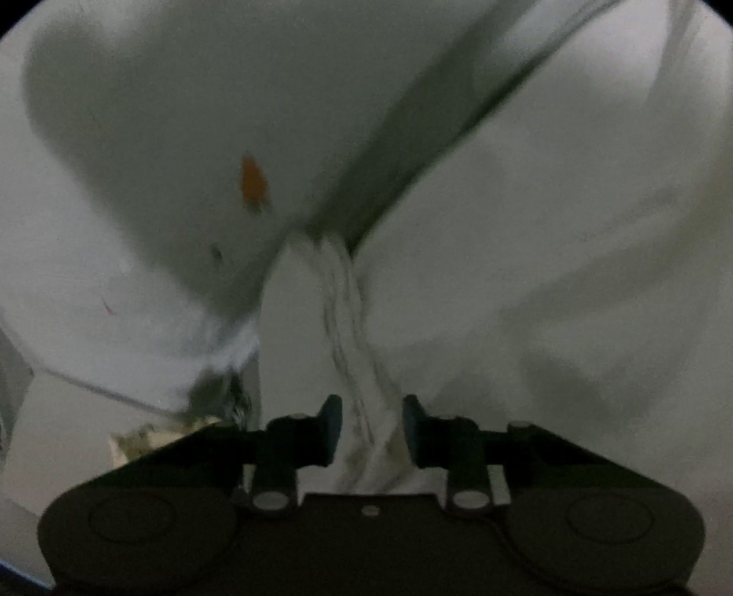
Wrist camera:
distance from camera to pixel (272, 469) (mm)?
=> 67 millimeters.
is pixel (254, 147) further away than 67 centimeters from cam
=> No.
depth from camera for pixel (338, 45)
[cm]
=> 24.2 centimeters.
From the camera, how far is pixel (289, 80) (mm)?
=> 271 millimeters.
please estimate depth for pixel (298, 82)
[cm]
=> 27.4 centimeters.
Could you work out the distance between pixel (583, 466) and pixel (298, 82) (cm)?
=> 36.7 centimeters.
